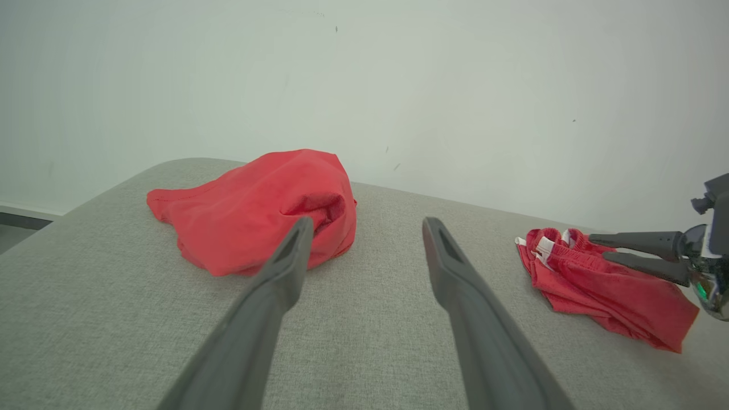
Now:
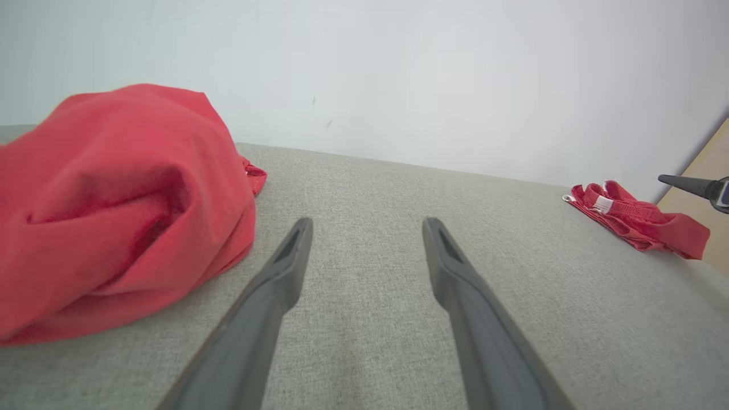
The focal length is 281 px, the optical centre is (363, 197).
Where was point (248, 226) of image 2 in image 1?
[352, 232]
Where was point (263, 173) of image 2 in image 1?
[354, 201]
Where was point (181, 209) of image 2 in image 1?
[329, 217]
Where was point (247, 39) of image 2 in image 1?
[345, 105]
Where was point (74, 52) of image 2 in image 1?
[233, 111]
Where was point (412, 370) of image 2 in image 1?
[444, 327]
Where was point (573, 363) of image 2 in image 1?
[564, 353]
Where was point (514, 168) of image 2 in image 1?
[565, 213]
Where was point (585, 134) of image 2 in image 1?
[643, 186]
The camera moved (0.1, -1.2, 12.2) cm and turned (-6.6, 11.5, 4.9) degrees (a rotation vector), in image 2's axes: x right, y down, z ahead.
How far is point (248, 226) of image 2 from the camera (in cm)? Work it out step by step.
In image 1: (352, 232)
Lens distortion: small
With the camera's turn undone = (352, 232) rotated by (6.6, -11.5, -4.9) degrees = (296, 203)
Shift in x = 296 - 248 = 48 px
Pixels from centre = 296 - 363 = -67 px
Depth = (focal length * move right - pixels from centre * move ahead) / shift = (281 * 0.1 - (-67) * 12.2) / 48 = (28.1 - (-817.4)) / 48 = 845.5 / 48 = 17.6 cm
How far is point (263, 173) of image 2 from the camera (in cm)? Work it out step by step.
In image 1: (354, 201)
Lens distortion: small
With the camera's turn undone = (354, 201) rotated by (6.6, -11.5, -4.9) degrees = (295, 171)
Shift in x = 295 - 263 = 32 px
Pixels from centre = 295 - 363 = -68 px
Depth = (focal length * move right - pixels from centre * move ahead) / shift = (281 * 0.1 - (-68) * 12.2) / 32 = (28.1 - (-829.6)) / 32 = 857.7 / 32 = 26.8 cm
